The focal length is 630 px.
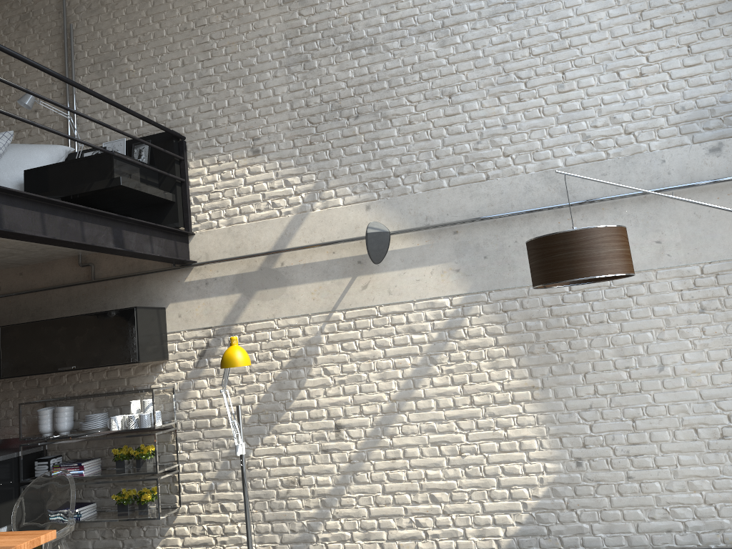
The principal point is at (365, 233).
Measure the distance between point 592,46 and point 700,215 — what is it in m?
1.38

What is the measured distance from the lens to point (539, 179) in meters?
4.45

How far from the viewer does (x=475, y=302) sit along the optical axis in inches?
176

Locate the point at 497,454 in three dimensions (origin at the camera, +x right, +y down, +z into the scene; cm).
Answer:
(89, 150, 428)

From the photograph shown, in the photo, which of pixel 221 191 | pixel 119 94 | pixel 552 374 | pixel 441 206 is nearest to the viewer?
pixel 552 374

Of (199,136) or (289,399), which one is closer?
(289,399)

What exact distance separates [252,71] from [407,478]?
11.1 feet

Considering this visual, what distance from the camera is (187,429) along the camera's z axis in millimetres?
4964

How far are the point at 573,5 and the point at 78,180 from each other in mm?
3856

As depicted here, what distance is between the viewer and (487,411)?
4.34m

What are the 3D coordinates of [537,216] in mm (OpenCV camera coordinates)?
(1196, -120, 4418)

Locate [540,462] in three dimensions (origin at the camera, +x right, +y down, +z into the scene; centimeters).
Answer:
(116, 152, 420)

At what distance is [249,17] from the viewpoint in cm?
530

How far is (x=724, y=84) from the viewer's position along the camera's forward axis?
4192mm

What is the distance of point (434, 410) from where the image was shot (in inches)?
175

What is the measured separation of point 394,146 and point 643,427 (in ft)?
8.41

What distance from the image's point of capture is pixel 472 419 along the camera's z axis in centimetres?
436

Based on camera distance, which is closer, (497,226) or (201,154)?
(497,226)

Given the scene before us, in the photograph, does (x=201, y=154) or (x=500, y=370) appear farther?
(x=201, y=154)

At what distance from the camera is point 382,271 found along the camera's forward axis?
4678mm

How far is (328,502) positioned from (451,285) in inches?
70.8

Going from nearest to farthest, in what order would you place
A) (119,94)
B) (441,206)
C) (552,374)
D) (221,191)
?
(552,374) < (441,206) < (221,191) < (119,94)

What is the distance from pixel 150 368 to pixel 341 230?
6.38ft
